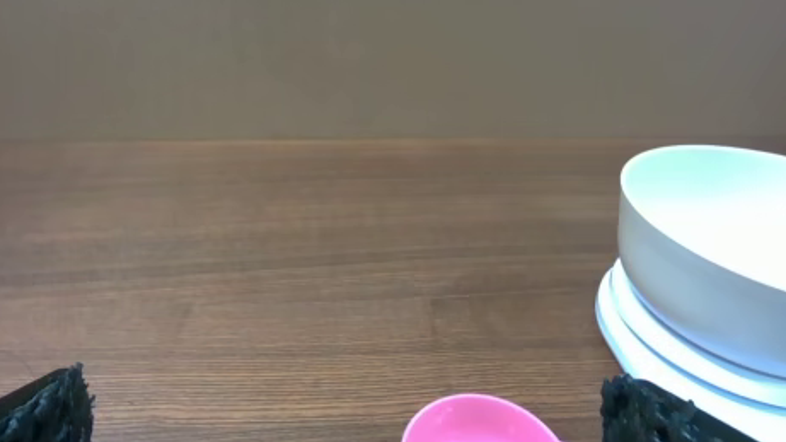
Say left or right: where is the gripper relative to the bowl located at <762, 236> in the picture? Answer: left
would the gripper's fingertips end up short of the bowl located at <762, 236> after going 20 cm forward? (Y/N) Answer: Y
